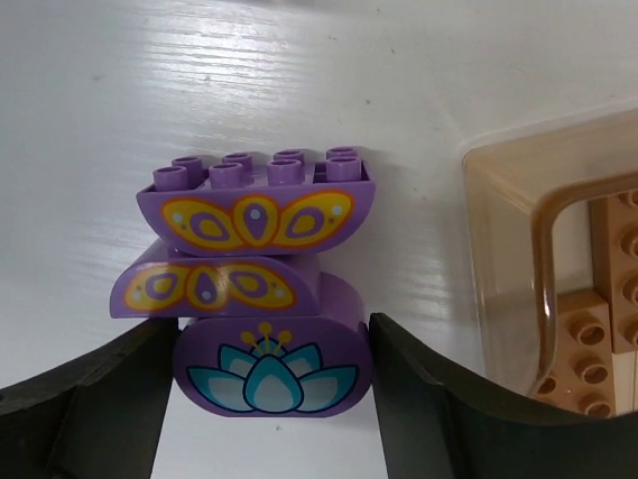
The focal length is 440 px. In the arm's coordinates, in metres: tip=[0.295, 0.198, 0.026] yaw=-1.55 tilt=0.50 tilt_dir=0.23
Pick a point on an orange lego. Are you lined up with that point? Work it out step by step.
Orange lego: at (576, 386)
Where the gripper would land: (271, 322)
Error right in the picture ≈ 0.104 m
Error up in the picture ≈ -0.019 m
Picture right, in the arm's axes = (cos(yaw), sin(yaw)) = (cos(-1.55), sin(-1.55)) = (0.021, -1.000)
Picture up, in the arm's axes = (-sin(yaw), cos(yaw)) = (1.000, 0.021)
Move = error right × picture right + error up × picture up = 0.104 × (0.021, -1.000) + (-0.019) × (1.000, 0.021) = (-0.017, -0.104) m
Target = tip + move = (0.295, 0.198) + (-0.017, -0.104) = (0.278, 0.094) m
Length of the move = √((-0.017)² + (-0.104)²) = 0.105 m
Lined up (within 0.02 m)? 0.105 ≥ 0.02, so no
